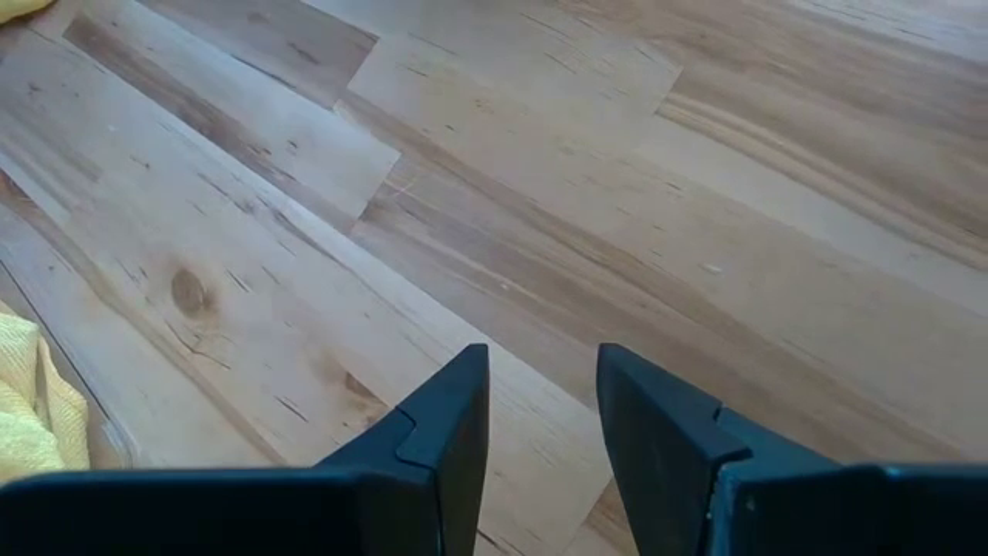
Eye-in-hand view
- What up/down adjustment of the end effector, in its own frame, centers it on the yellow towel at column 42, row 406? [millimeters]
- In the tool frame, the vertical correction needed to align with the yellow towel at column 42, row 406 is 83 mm down.
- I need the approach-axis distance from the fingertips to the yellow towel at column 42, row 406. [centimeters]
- Moving straight along its axis, the tool tip reaches the level of the yellow towel at column 42, row 406 after 10.3 cm.
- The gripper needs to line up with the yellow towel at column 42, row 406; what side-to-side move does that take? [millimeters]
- The left/right displacement of the yellow towel at column 42, row 406 relative to the tool tip is 229 mm left.
